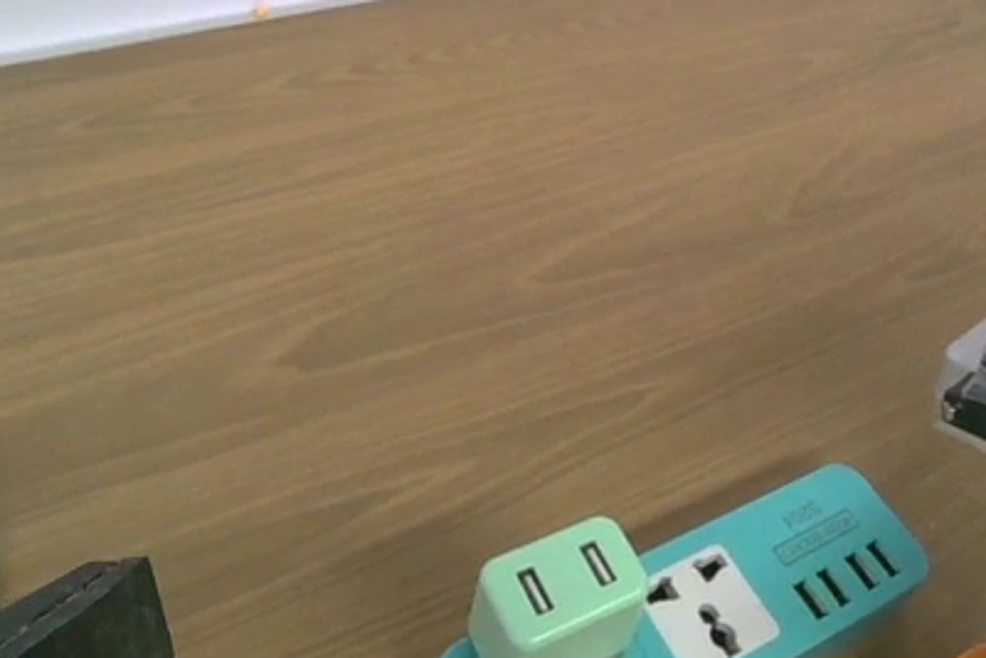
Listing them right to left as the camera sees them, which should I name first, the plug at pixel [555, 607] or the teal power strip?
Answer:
the teal power strip
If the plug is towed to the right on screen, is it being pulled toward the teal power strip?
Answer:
yes
